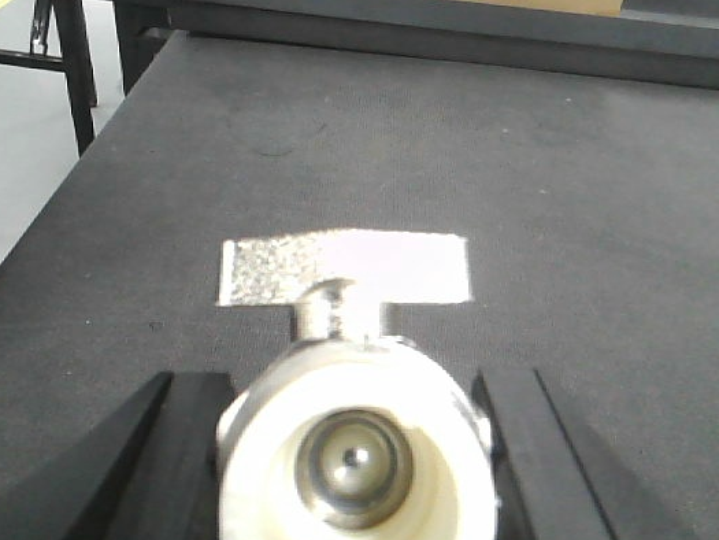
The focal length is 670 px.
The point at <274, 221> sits 56.3 cm from the camera.
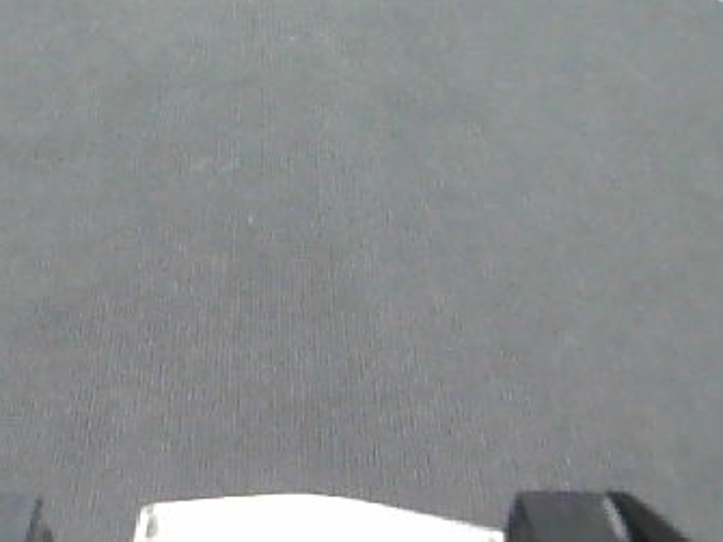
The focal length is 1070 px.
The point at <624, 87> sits 62.4 cm from the camera.
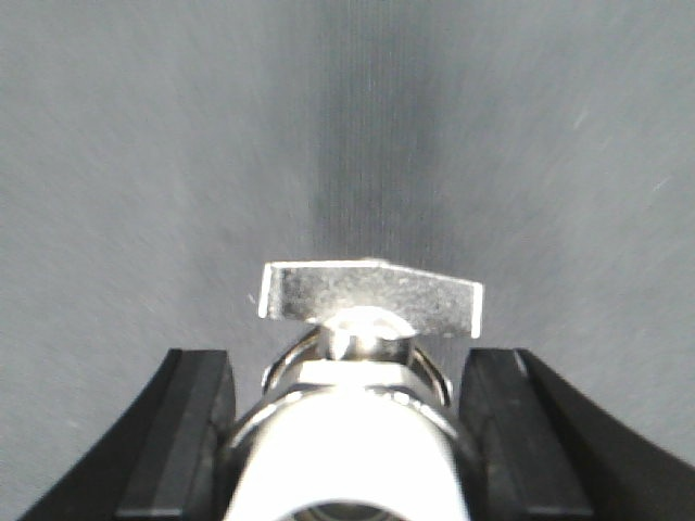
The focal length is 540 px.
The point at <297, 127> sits 26.1 cm from the camera.
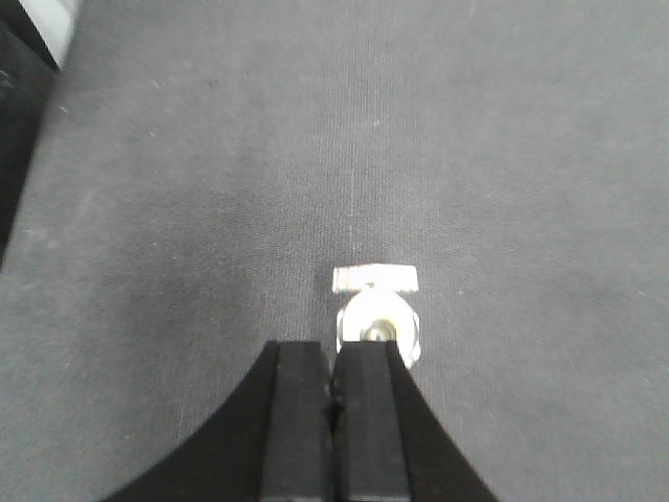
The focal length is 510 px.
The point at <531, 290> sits 30.7 cm from the camera.
